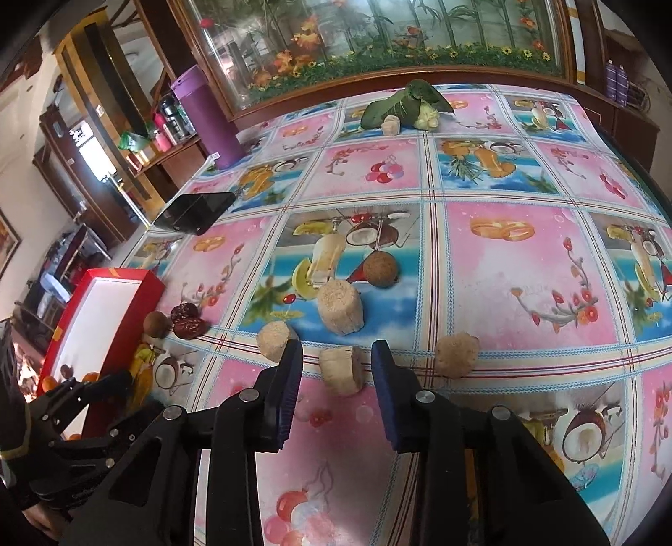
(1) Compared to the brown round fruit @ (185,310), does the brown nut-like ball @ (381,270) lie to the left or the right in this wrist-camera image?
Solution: right
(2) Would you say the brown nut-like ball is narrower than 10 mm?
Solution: no
